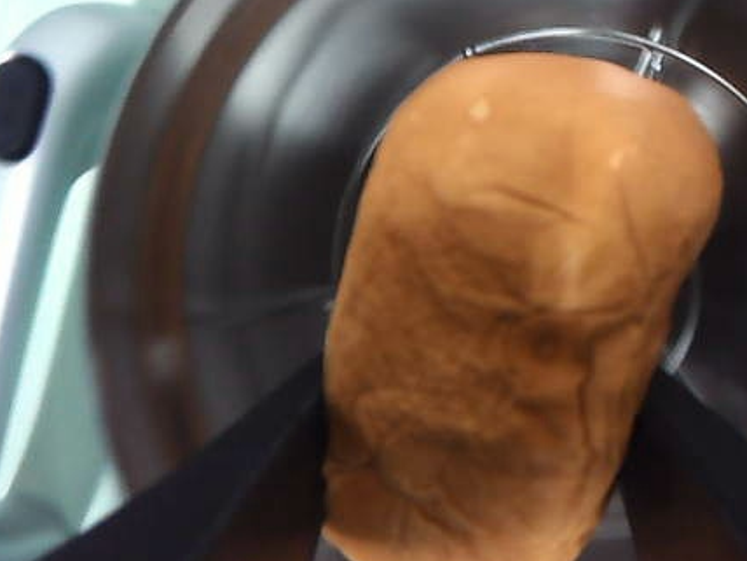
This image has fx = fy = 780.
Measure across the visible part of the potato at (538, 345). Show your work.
Real span ≈ 4.1 cm
Opposite edges: (341, 270), (645, 387)
Span in the image = sqrt((645 - 341)^2 + (387 - 270)^2) = 326 px
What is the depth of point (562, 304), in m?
0.087
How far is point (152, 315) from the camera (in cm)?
13.1
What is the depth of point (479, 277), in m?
0.091
